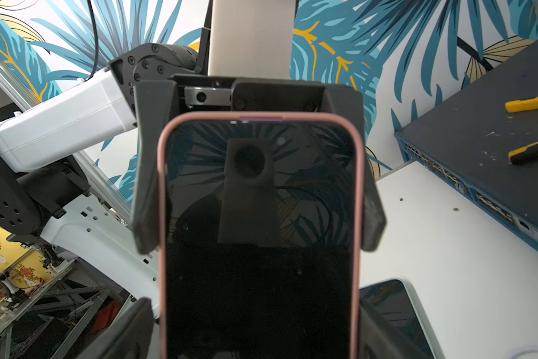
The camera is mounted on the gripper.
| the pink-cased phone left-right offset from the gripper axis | 1.4 centimeters left |
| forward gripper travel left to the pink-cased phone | 1.8 centimeters |
